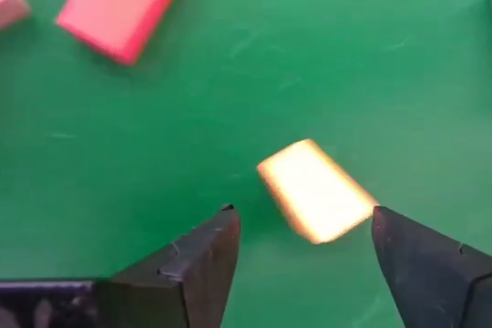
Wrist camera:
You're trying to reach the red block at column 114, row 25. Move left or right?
left
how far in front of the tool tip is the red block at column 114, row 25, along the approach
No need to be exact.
7 centimetres
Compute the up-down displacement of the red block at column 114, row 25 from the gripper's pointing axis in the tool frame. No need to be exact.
7 centimetres up
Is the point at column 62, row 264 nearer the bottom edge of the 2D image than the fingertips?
yes
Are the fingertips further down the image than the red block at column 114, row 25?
yes
